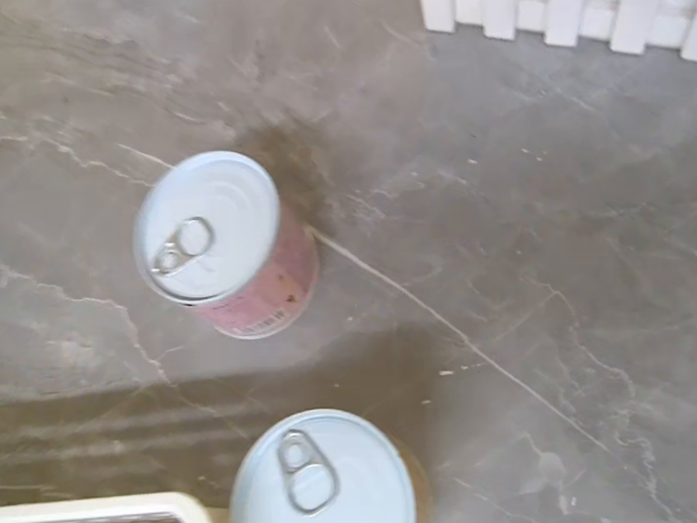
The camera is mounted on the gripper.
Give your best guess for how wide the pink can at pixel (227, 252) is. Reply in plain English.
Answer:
I'd put it at 7.2 centimeters.
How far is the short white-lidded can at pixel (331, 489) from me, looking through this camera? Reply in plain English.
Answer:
I'd say 22.4 centimeters.
